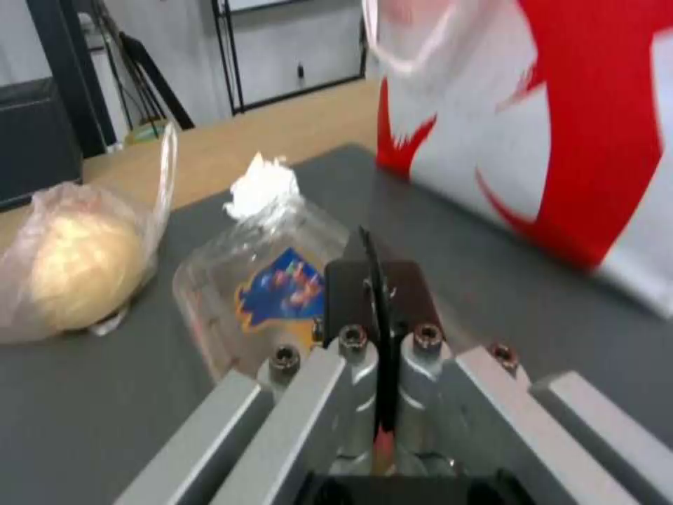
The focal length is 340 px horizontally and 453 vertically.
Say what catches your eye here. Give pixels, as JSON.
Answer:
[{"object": "box lid", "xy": [267, 281]}]

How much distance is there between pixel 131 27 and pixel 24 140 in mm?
2660

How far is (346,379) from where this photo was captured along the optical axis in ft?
0.281

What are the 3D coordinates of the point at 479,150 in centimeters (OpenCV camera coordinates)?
(10.9, -5.9, 25.9)

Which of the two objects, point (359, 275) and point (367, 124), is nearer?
point (359, 275)

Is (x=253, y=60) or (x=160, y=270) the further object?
(x=253, y=60)

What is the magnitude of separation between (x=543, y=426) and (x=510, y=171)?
0.209 metres

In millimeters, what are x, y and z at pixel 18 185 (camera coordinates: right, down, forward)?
(-398, -65, 426)

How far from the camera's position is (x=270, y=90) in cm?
325.7

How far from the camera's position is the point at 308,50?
3330 mm

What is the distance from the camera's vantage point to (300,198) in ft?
1.100

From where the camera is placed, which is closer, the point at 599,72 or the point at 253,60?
the point at 599,72

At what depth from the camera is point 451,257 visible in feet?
0.903

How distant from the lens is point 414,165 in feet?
1.109

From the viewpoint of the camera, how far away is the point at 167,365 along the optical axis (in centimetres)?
22.0

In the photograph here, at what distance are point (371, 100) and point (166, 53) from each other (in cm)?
266.8

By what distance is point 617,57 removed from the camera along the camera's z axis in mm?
177
